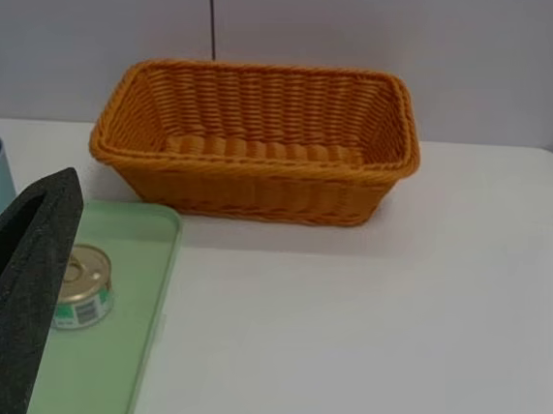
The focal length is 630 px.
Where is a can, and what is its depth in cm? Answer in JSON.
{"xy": [85, 299], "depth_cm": 47.8}
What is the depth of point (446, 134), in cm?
72.0
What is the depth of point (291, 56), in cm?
67.5
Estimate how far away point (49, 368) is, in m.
0.463
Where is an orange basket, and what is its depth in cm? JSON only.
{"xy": [235, 141], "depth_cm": 70.3}
